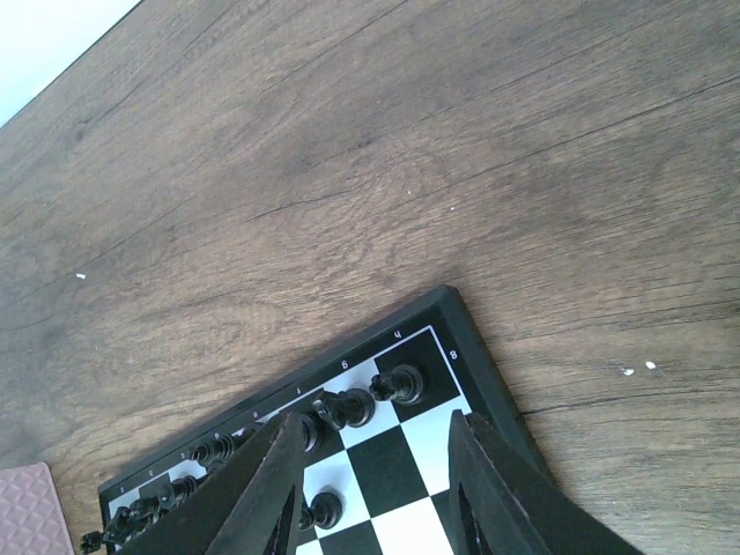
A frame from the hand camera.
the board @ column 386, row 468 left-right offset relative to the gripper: 0.6 cm to the right
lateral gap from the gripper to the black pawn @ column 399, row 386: 1.0 cm to the right
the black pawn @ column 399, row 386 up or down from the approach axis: down
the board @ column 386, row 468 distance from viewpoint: 20.0 cm
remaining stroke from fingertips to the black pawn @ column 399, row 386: 7.5 cm
